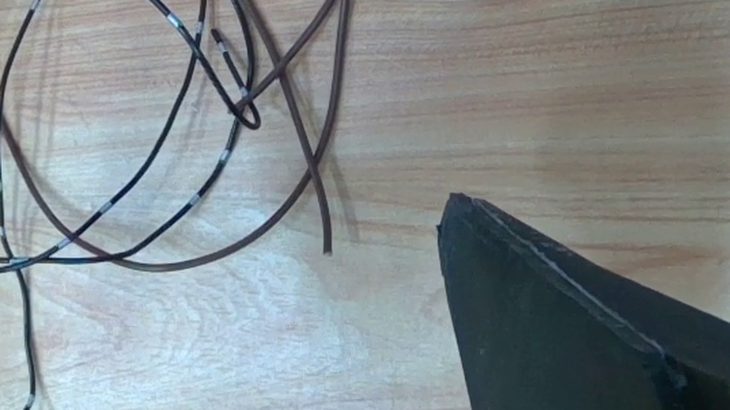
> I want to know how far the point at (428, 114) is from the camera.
19.2 cm
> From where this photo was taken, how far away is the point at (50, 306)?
22.6 cm
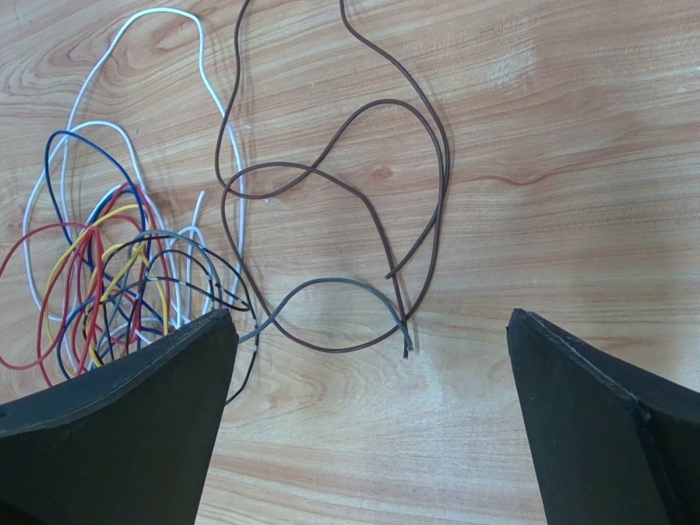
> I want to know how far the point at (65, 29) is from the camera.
33.6 cm
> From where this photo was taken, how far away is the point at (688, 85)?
16.1 cm
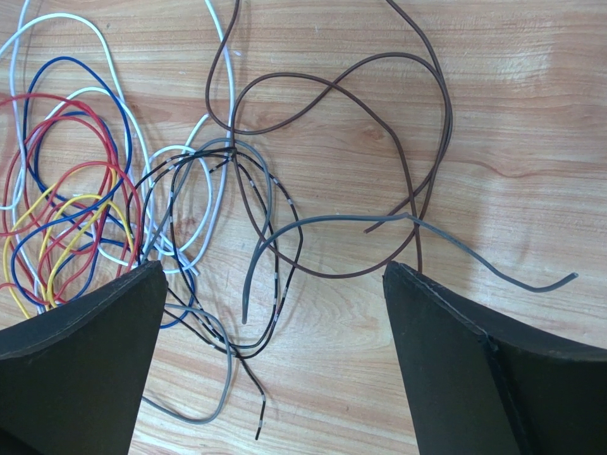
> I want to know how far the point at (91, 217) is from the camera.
22.7 cm
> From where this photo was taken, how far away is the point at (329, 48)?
19.5 cm
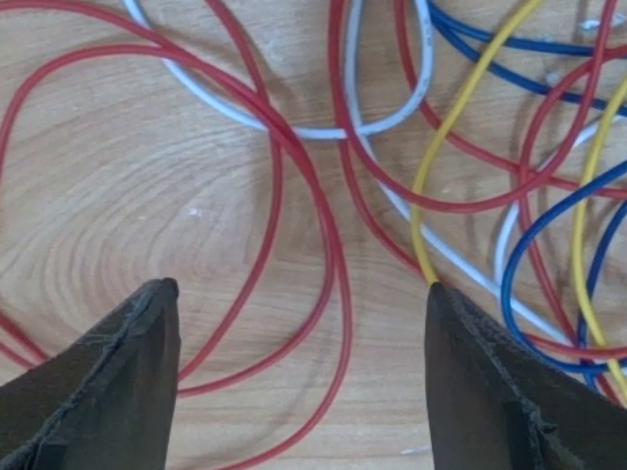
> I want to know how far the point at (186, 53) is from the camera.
17.8 cm
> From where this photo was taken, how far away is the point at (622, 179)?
17.7 cm
